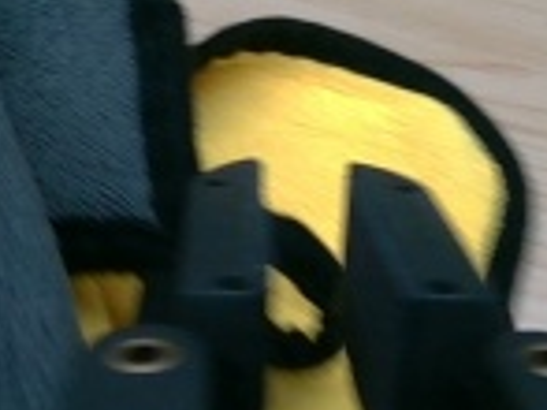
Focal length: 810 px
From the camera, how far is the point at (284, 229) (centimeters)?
About 18 cm.
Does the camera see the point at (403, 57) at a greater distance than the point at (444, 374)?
Yes.
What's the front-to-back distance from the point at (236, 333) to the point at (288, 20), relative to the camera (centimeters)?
About 16 cm.
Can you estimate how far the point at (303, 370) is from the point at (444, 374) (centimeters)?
About 9 cm.
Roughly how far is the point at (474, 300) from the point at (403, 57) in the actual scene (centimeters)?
About 16 cm.
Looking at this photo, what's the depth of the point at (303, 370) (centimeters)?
About 17 cm.
